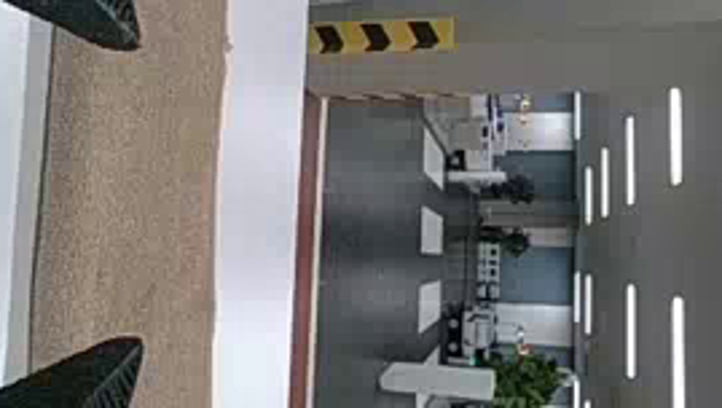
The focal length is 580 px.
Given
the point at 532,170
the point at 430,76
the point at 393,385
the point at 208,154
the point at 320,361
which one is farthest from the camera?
the point at 532,170

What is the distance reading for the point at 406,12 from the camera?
7.252ft

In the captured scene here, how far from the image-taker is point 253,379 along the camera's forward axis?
53.5cm

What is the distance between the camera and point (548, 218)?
413.08 inches

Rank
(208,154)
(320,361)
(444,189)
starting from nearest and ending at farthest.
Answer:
1. (208,154)
2. (320,361)
3. (444,189)

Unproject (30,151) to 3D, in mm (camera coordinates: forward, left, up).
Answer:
(275, 155, 25)

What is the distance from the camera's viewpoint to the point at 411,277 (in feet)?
19.910

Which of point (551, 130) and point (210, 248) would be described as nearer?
point (210, 248)

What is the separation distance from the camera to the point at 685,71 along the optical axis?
237.0 centimetres

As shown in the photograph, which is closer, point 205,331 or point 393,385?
point 205,331

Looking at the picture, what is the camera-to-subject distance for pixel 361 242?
13.773ft

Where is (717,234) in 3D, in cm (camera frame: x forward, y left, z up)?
(480.3, -298.9, -25.8)

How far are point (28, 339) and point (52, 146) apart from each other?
0.305ft

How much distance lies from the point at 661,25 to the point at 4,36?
7.054 ft

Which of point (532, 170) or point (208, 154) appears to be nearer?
point (208, 154)

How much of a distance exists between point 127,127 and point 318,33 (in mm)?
2071

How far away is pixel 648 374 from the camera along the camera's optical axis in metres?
7.158

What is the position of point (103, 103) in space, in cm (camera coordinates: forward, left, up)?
(31.9, 14.1, 5.5)

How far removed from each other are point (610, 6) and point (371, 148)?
2.595 metres

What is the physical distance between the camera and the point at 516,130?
33.478 ft

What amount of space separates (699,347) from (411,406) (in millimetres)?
2788

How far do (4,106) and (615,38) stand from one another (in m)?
2.205

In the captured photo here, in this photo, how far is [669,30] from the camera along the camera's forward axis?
78.88 inches
